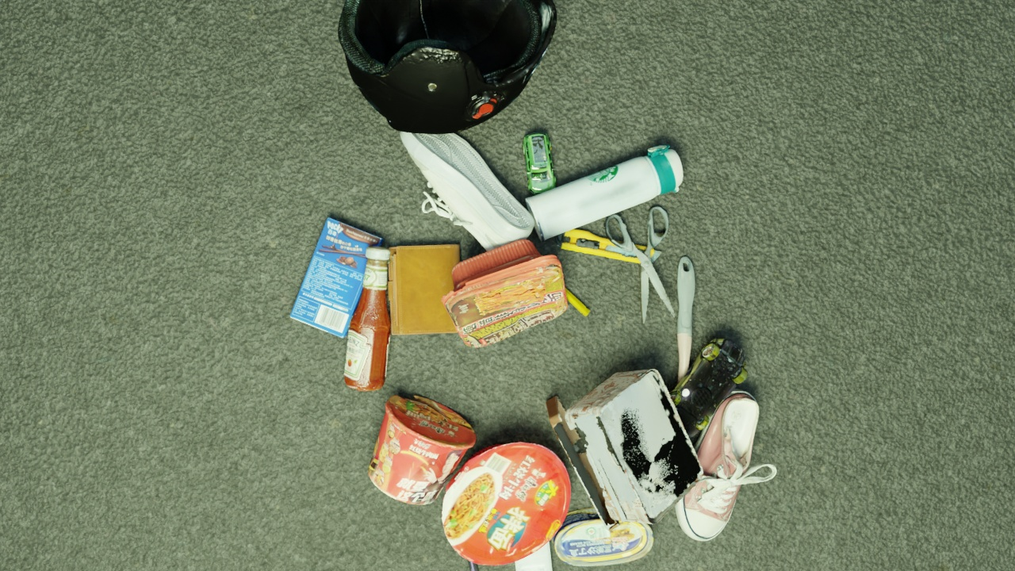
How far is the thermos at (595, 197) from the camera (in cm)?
104.4
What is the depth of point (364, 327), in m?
1.01
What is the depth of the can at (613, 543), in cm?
108.2
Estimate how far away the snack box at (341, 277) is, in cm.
106.4
